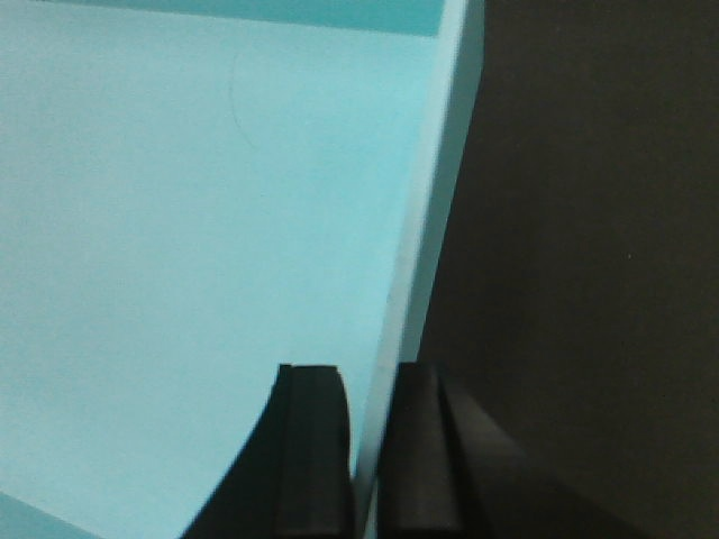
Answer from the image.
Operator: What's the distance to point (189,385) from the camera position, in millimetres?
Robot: 220 mm
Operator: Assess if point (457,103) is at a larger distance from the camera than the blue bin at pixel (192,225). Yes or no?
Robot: no
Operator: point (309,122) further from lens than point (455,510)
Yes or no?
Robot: yes
